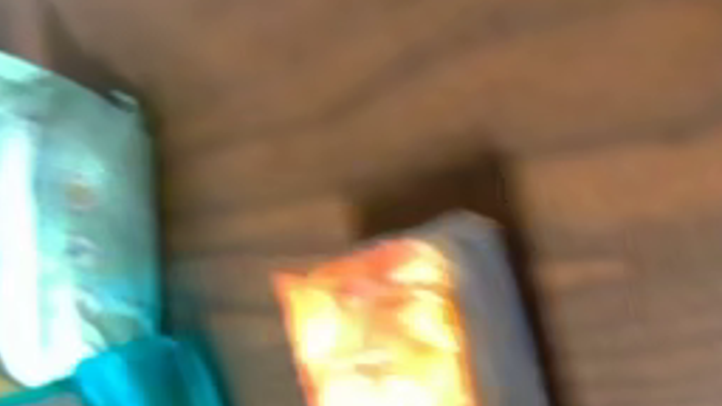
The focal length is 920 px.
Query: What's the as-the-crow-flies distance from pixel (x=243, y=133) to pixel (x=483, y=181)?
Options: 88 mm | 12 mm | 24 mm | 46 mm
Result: 88 mm
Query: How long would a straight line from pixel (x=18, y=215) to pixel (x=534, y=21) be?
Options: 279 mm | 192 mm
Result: 192 mm
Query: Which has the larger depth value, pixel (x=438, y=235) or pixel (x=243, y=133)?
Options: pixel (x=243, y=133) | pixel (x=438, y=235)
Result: pixel (x=243, y=133)
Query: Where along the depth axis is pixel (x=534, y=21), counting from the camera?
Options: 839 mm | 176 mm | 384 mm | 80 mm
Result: 176 mm
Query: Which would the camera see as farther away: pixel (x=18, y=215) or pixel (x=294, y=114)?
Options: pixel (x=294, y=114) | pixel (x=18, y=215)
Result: pixel (x=18, y=215)
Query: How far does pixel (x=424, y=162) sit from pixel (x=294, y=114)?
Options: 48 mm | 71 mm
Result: 48 mm
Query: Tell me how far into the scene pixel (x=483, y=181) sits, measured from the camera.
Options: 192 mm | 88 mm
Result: 192 mm
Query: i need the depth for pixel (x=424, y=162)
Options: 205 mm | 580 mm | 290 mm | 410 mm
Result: 205 mm
